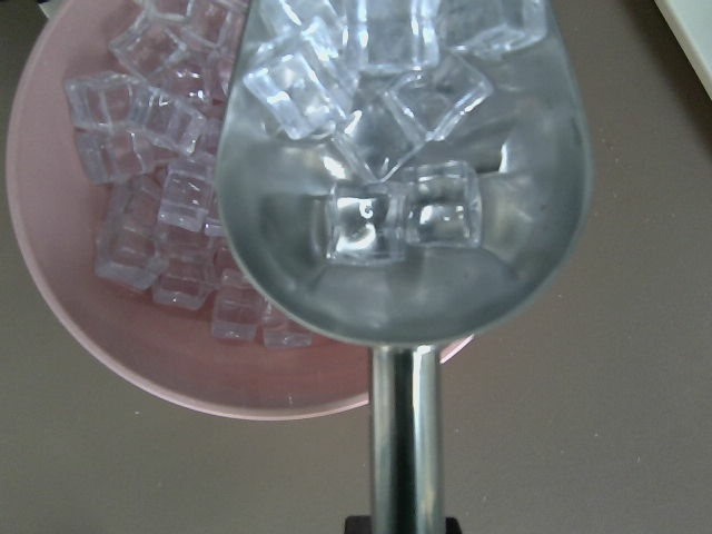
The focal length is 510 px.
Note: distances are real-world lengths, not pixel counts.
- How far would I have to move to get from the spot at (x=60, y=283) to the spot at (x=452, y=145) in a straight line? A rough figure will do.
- They're about 157 mm apart.
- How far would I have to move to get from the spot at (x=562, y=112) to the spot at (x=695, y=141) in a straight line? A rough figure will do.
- They're about 179 mm apart.
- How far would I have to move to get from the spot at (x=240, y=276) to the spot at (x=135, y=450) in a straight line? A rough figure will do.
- They're about 112 mm apart.
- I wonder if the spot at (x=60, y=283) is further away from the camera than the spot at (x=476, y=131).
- Yep.
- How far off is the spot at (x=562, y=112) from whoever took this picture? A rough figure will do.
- 144 mm, roughly.
